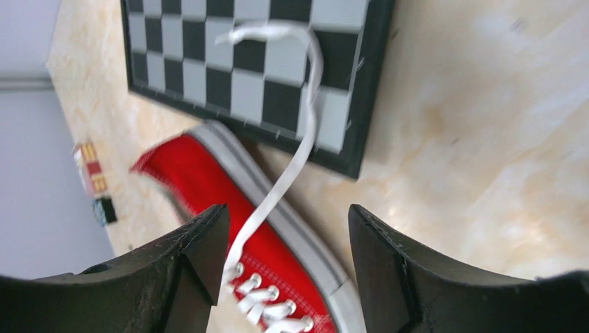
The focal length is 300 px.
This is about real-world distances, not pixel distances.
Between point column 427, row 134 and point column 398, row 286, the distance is 11.8 centimeters.
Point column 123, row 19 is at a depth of 33.2 centimeters.
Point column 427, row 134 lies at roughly 17.4 centimeters from the camera.
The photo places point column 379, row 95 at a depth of 18.8 centimeters.
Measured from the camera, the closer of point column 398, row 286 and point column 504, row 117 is point column 398, row 286.
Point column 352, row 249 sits 13.8 centimeters from the camera.
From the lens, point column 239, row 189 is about 23.2 centimeters away.
